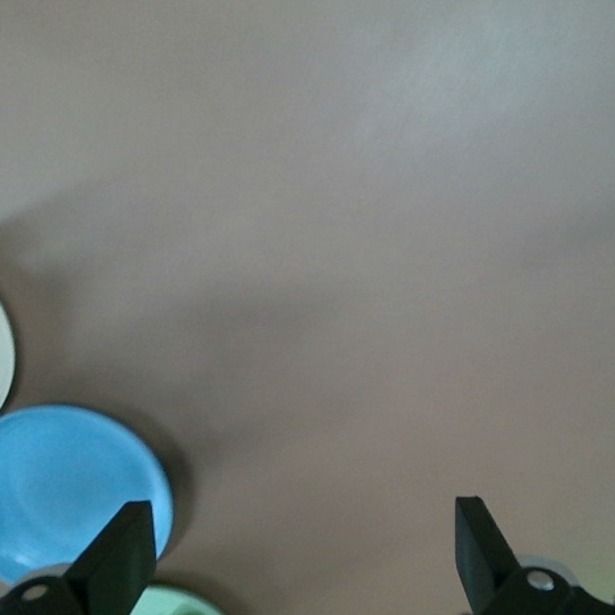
Q: left/right distance from the fingertips to the blue plate at (53, 491)
Write numbers in words.
A: Left: twenty-five centimetres.
Q: how far forward along the tool axis is the blue plate at (53, 491) relative to the finger tips
Write numbers in words.
A: Thirty centimetres.
